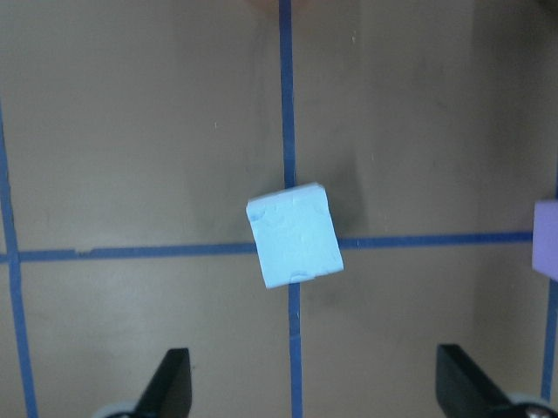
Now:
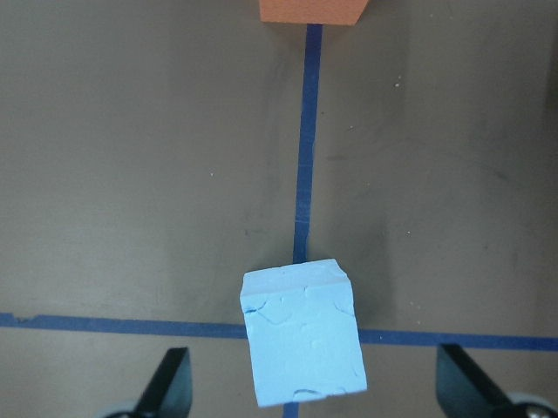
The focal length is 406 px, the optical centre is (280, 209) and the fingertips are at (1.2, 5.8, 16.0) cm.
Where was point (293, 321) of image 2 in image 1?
[286, 224]
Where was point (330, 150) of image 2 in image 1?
[306, 97]
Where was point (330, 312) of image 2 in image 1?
[312, 215]
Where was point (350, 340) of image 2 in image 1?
[328, 234]
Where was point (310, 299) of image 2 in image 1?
[297, 206]
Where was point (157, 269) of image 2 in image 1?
[181, 204]
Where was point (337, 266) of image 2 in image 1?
[318, 186]
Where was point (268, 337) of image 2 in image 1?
[269, 236]
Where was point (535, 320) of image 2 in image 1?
[478, 219]
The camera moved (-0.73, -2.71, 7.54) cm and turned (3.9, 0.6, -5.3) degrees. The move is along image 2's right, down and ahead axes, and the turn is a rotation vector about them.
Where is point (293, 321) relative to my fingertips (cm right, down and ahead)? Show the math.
Match in image 1: (286, 224)
Lens distortion: small
Without the rotation = (286, 224) rotated by (-3.9, -0.6, 5.3) degrees = (279, 252)
Shift in y = 252 - 321 = -69 px
Pixels from centre = 252 - 209 = 43 px
Depth = (focal length * move down - pixels from centre * move ahead) / shift = (406 * (-2.71) - 43 * 7.54) / (-69) = (-1100.26 - 324.22) / (-69) = -1424.48 / (-69) = 20.6 cm
Right of the camera = (x - centre x) * depth / focal length = (293 - 280) * 20.6 / 406 = 0.7 cm
Down from the camera = (y - centre y) * depth / focal length = (321 - 209) * 20.6 / 406 = 5.7 cm
Offset = (right, down, depth) - fingertips = (0.7, 5.7, 20.6) - (1.2, 5.8, 16.0) = (-0.5, -0.1, 4.6) cm
Between the fingers? no
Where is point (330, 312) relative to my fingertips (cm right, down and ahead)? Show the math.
Match in image 1: (312, 215)
Lens distortion: small
Without the rotation = (312, 215) rotated by (-3.9, -0.6, 5.3) degrees = (306, 245)
Shift in y = 245 - 312 = -67 px
Pixels from centre = 245 - 209 = 36 px
Depth = (focal length * move down - pixels from centre * move ahead) / shift = (406 * (-2.71) - 36 * 7.54) / (-67) = (-1100.26 - 271.44) / (-67) = -1371.7 / (-67) = 20.5 cm
Right of the camera = (x - centre x) * depth / focal length = (330 - 280) * 20.5 / 406 = 2.5 cm
Down from the camera = (y - centre y) * depth / focal length = (312 - 209) * 20.5 / 406 = 5.2 cm
Offset = (right, down, depth) - fingertips = (2.5, 5.2, 20.5) - (1.2, 5.8, 16.0) = (1.3, -0.6, 4.5) cm
Between the fingers? no
